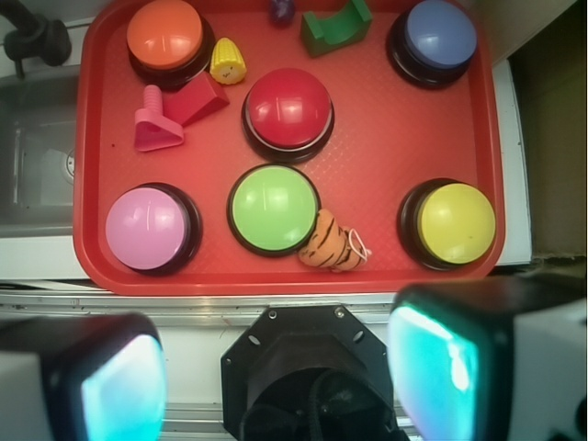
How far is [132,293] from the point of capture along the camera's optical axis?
27.4 cm

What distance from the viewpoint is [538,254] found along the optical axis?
0.984 feet

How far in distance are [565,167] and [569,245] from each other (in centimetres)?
7.8

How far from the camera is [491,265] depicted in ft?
0.916

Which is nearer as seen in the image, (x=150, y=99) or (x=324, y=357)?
(x=324, y=357)

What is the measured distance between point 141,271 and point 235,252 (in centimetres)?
8.6

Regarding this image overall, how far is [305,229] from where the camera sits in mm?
255

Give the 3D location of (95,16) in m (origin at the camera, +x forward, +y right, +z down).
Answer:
(0.292, -0.193, -0.219)

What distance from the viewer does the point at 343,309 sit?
0.266 meters

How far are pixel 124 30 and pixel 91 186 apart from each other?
0.542 ft

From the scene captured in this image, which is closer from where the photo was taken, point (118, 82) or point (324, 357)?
point (324, 357)

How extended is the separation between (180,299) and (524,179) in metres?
0.376

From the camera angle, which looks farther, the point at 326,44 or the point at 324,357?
the point at 326,44

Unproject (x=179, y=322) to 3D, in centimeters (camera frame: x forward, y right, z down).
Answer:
(27.9, -9.3, 9.1)

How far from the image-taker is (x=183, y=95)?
277 mm

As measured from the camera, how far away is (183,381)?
0.277 m

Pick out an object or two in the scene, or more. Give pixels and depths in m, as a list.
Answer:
- corn toy (227, 61): 0.263 m
- tiger plush (328, 243): 0.251 m
- green block (335, 25): 0.284 m
- tray (367, 156): 0.293 m
- bolt (155, 124): 0.256 m

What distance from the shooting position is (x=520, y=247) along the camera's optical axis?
0.995 feet
